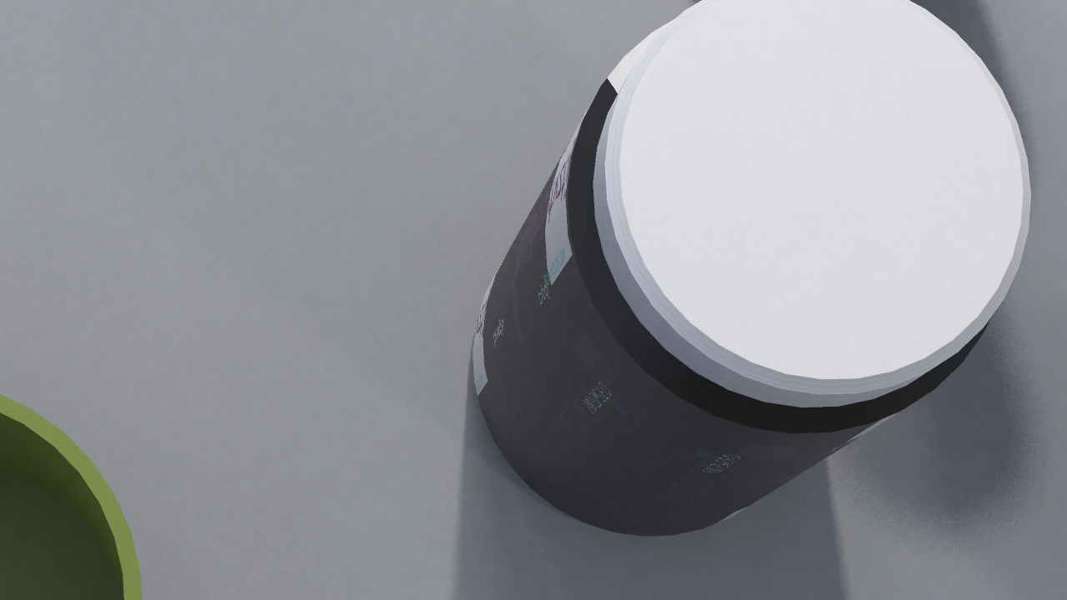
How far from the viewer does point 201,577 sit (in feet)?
1.69

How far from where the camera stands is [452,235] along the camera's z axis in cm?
53.9

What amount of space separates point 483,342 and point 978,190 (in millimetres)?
143

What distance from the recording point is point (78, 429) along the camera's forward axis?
0.52 m

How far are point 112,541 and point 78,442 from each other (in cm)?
6.7

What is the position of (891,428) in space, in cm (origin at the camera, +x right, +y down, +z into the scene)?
(7.8, 2.8, 54.4)

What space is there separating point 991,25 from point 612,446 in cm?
17.2

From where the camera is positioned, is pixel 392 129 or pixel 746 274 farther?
pixel 392 129

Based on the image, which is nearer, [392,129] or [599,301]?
[599,301]

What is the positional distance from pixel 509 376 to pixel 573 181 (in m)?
0.09

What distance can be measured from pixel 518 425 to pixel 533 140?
7.8cm

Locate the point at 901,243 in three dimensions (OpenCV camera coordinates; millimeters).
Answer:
(58, -9, 391)

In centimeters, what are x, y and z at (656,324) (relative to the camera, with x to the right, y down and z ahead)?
(1.9, 0.4, 38.9)

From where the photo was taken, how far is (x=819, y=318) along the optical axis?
38.6 centimetres

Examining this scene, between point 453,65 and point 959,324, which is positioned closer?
point 959,324

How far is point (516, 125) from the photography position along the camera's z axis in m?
0.55

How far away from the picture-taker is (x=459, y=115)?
1.788ft

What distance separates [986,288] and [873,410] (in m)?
0.03

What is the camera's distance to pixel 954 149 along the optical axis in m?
0.40

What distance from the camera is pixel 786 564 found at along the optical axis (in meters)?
0.53

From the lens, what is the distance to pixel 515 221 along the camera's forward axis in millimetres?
542
